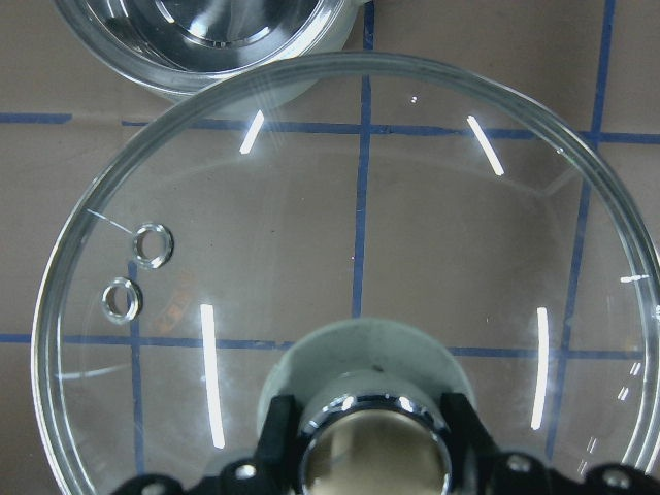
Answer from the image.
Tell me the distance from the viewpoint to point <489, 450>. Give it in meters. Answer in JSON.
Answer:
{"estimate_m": 0.118}
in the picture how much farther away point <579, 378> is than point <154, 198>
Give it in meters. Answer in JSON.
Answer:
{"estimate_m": 0.087}
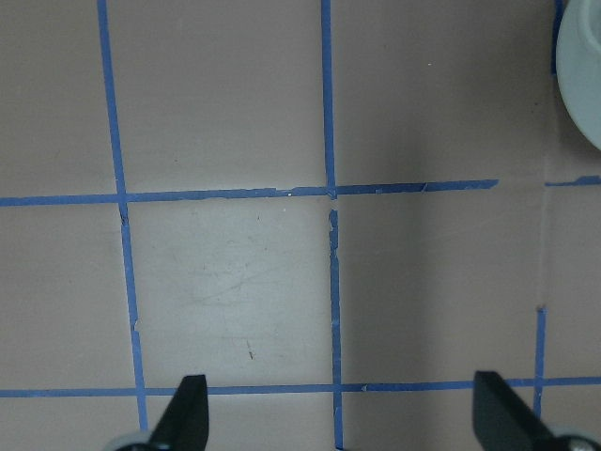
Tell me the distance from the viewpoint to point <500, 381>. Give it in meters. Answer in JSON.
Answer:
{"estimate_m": 0.135}
